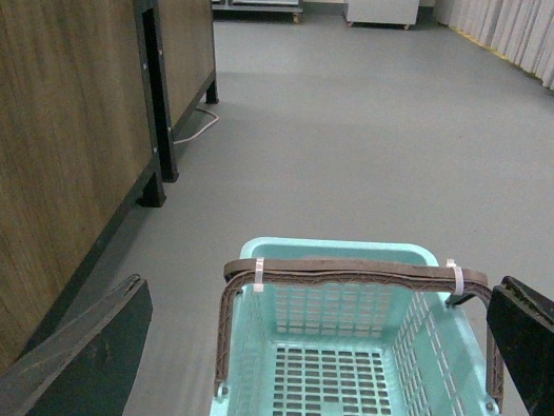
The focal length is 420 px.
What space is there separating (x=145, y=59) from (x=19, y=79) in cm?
49.5

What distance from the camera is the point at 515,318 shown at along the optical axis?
8.8cm

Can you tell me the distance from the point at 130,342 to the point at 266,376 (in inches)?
23.98

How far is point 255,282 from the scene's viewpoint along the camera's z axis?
0.400m

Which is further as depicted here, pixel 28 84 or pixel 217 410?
pixel 28 84

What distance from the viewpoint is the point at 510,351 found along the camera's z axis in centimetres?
9.1

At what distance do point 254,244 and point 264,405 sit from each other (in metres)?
0.242

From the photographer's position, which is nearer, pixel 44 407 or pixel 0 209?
pixel 44 407

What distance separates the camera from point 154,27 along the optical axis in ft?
3.235

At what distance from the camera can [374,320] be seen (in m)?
0.670

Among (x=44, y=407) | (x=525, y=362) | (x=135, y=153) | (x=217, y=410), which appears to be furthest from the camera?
(x=135, y=153)

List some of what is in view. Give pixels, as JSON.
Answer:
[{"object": "basket", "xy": [337, 249]}]

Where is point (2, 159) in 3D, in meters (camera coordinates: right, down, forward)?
(-0.320, -0.057, 0.488)

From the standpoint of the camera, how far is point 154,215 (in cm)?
105.2

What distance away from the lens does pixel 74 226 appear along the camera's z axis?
65.9 centimetres

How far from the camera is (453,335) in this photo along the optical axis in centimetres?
47.3

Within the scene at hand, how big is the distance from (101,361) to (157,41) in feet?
3.443

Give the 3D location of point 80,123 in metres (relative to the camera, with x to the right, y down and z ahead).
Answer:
(-0.315, -0.135, 0.671)
